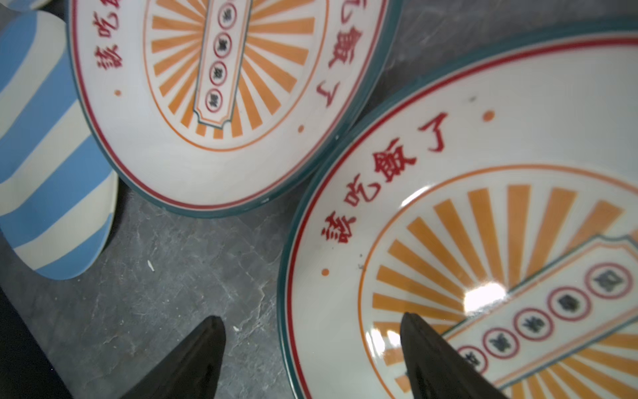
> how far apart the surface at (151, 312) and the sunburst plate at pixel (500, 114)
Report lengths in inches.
9.7 in
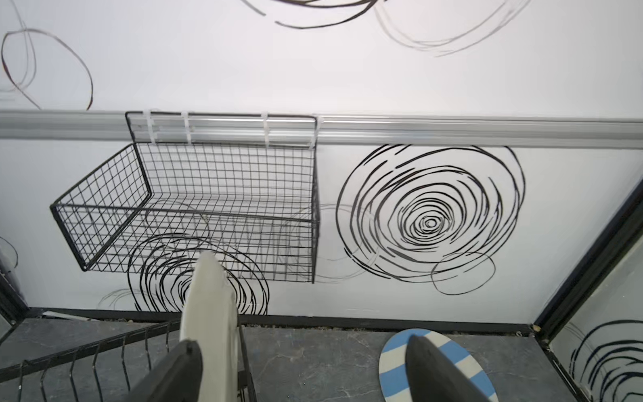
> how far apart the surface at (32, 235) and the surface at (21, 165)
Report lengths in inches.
6.5 in
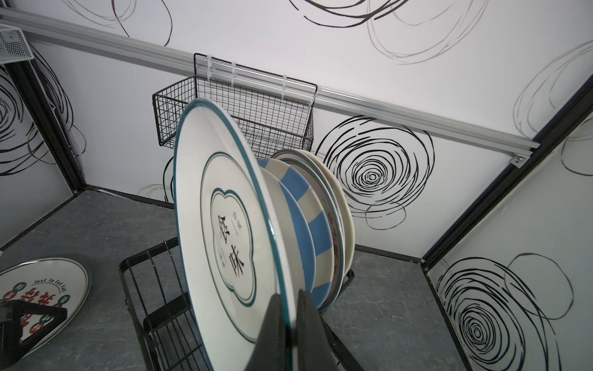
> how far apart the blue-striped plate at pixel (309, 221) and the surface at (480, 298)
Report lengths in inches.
24.9 in
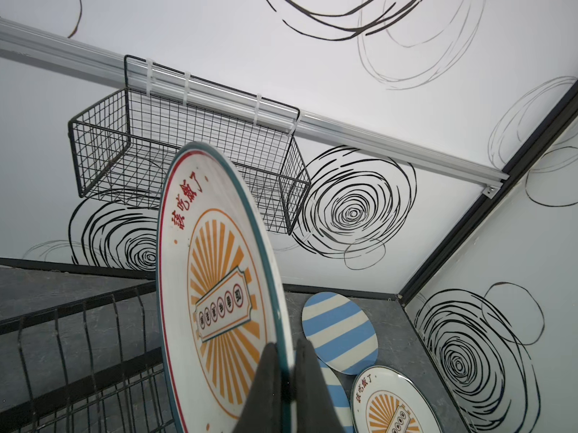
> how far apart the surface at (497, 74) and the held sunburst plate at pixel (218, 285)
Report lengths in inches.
23.5 in
